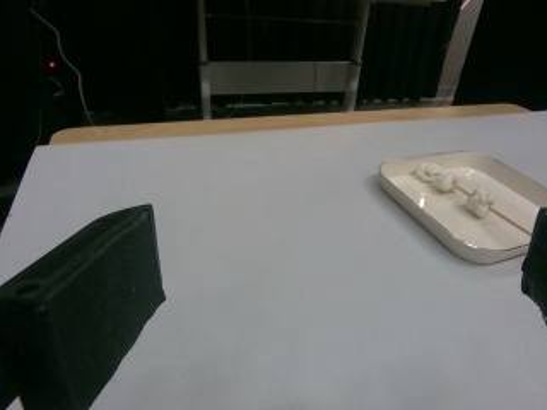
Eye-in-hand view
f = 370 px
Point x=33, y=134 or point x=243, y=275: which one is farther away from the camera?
point x=33, y=134
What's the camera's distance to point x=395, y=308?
approx. 23.3 cm
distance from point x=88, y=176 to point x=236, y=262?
approx. 18.4 cm
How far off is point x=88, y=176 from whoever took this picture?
approx. 35.8 cm
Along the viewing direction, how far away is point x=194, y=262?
approx. 26.6 cm
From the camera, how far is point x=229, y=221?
approx. 30.7 cm
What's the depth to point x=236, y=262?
approx. 26.7 cm
